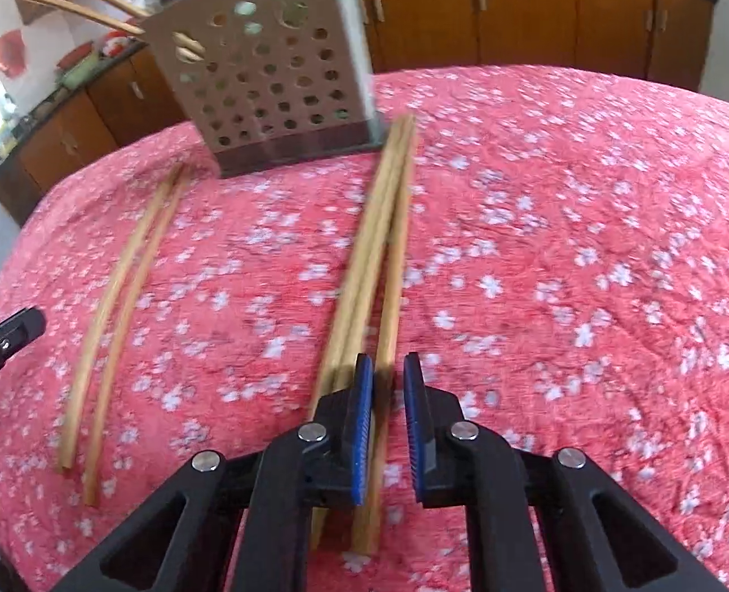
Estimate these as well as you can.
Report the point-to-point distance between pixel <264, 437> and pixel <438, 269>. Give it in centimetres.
~10.6 centimeters
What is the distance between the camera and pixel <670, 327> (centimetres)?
About 10.9 centimeters from the camera.
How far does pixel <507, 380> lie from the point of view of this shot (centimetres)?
Roughly 12.2 centimeters.
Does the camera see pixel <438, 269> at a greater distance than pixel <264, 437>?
yes
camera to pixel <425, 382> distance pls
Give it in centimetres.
That's 12.9 centimeters.
